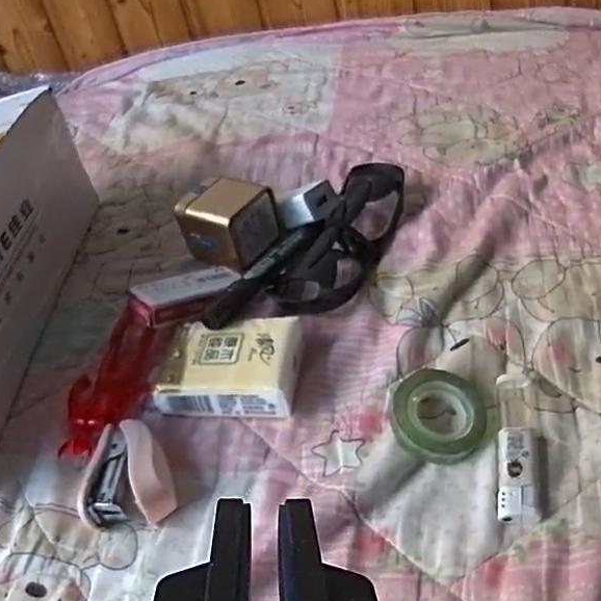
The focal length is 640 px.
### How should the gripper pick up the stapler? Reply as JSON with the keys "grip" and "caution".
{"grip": "close the jaws gently across the sides of the body", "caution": "avoid squeezing the two arms together, as that could push out a staple"}

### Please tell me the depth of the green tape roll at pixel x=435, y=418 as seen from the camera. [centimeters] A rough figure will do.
About 32 centimeters

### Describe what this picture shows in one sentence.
A two-jawed black gripper points at a pink patterned quilt scattered with small items, including a gold cube, a black strap, a yellowish packet, a stapler, a roll of green tape and a small white object, with a white box at the left edge.

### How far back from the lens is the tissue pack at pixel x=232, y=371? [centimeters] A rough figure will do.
About 34 centimeters

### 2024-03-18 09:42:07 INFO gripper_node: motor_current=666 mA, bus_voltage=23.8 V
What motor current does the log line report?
The log line reports a motor current of 666 mA.

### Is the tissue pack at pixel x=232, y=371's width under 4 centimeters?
No

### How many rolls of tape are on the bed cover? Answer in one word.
One

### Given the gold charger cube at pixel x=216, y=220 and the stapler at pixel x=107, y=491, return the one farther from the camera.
The gold charger cube

